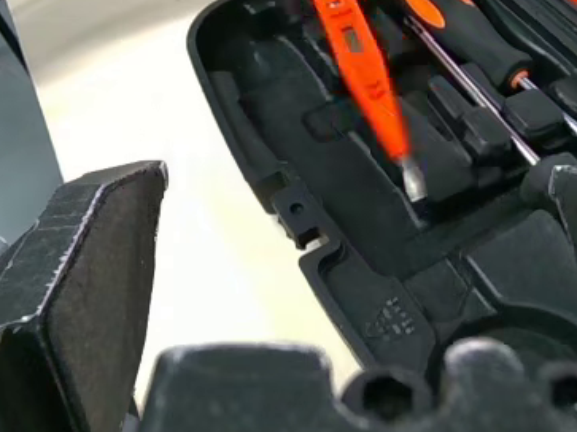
camera-to-spot at (336,158) distance: 0.255 m
foreground pick, the spot at (552,13) vs the spot at (530,343): The spot at (530,343)
the spot at (382,172) distance from viewpoint: 0.248 m
depth reading for the spot at (398,297): 0.203 m
farther from viewpoint the spot at (209,212) vs the spot at (282,388): The spot at (209,212)
Euclidean the spot at (336,158)–the spot at (282,388): 0.209 m
